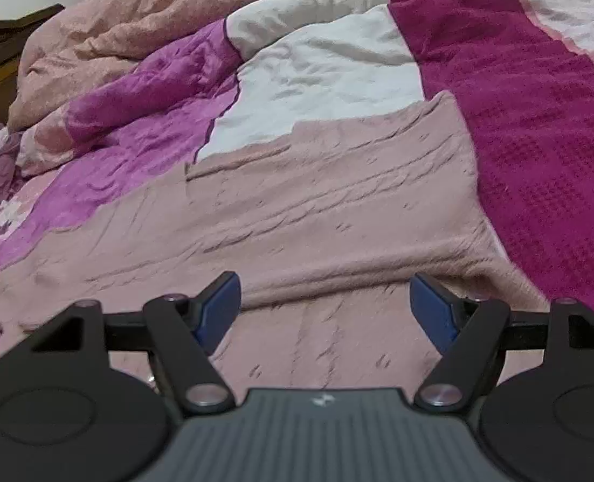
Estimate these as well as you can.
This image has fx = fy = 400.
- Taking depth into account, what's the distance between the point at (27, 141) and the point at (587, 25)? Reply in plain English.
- Around 1080 mm.
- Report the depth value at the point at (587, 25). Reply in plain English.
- Approximately 329 mm.
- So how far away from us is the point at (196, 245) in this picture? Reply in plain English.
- The point at (196, 245) sits about 334 mm away.
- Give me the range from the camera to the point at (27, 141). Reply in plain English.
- Somewhere near 769 mm.
